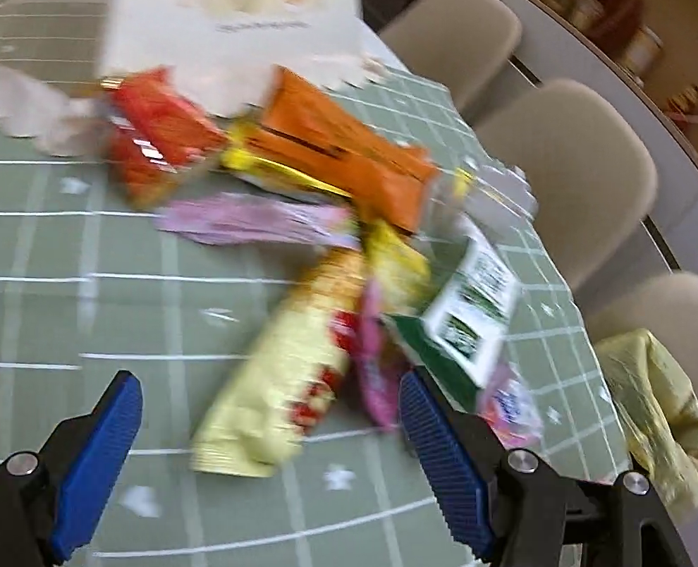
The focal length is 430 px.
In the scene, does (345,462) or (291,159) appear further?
(291,159)

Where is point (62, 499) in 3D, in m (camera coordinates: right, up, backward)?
(-0.048, -0.039, -0.057)

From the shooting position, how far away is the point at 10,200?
0.644ft

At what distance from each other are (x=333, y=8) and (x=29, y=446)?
0.48m

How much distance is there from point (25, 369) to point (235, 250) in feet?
0.46

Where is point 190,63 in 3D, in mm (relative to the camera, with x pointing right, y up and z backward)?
(-118, 173, -290)

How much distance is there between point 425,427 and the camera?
0.10 meters

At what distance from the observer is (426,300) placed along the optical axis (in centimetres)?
25.1

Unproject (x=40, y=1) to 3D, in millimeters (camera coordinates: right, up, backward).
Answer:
(-332, 325, -317)

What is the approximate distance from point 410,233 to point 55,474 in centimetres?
26.7

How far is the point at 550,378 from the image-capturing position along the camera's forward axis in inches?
13.09

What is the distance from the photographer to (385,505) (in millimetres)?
210

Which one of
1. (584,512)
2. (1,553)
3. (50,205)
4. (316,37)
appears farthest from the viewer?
(316,37)

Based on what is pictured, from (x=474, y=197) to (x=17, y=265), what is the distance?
32.4cm

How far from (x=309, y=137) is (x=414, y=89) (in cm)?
32.2

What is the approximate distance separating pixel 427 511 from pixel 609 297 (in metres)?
0.95

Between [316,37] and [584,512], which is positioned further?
[316,37]

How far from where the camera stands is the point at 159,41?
0.849ft

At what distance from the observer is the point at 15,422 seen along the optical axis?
0.474ft

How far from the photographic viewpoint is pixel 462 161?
46.5cm

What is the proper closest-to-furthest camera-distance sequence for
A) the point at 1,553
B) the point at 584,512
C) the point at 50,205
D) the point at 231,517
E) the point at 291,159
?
the point at 1,553 → the point at 584,512 → the point at 231,517 → the point at 50,205 → the point at 291,159

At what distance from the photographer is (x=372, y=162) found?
0.927ft
